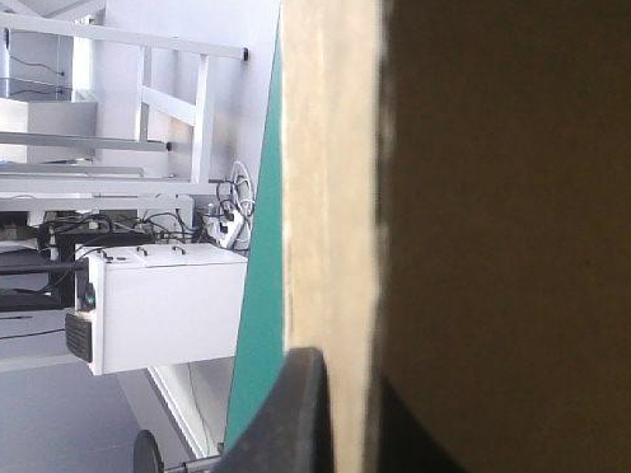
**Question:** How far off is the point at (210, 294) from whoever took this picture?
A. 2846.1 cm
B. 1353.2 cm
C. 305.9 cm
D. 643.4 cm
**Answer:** C

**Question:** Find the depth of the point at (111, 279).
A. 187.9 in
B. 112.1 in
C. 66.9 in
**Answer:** B

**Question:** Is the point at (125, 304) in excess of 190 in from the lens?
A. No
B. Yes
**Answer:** A

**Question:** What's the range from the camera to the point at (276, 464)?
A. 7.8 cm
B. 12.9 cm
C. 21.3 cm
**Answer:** A

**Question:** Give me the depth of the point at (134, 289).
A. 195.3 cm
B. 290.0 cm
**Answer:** B

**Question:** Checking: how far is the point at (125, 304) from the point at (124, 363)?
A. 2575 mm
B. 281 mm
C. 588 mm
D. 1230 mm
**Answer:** B

